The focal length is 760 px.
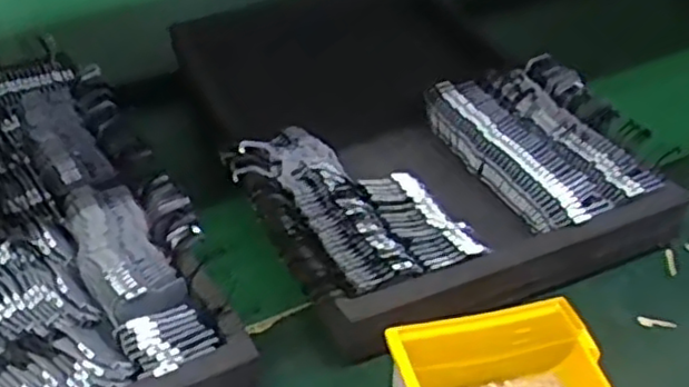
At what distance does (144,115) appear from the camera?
712 millimetres

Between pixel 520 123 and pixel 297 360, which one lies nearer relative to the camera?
pixel 297 360

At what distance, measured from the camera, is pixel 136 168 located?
0.609m

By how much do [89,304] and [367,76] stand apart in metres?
0.366

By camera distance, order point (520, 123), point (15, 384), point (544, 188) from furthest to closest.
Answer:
point (520, 123)
point (544, 188)
point (15, 384)

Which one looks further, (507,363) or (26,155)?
(26,155)

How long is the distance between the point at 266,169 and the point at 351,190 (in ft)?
0.254

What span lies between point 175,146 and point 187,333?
9.54 inches

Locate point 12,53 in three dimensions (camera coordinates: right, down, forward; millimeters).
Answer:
(-312, -131, 710)

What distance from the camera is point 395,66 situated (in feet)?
2.463

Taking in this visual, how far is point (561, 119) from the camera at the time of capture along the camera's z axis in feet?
1.965

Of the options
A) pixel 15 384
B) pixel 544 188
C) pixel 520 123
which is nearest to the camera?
pixel 15 384

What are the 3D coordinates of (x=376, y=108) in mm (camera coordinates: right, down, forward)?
(33, -86, 765)

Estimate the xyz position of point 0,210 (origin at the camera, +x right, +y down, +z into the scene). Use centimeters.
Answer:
(-26.0, 1.3, 56.9)

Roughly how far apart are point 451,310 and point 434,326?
0.235 ft

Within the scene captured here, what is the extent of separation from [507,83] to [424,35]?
13.0 centimetres

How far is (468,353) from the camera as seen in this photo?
0.464 meters

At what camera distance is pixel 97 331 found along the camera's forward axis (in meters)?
0.510

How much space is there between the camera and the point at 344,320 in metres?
0.487

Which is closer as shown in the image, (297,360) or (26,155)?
(297,360)

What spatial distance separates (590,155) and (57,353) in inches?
15.57

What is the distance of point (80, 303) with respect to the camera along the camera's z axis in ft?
1.681

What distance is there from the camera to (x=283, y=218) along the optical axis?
1.808ft
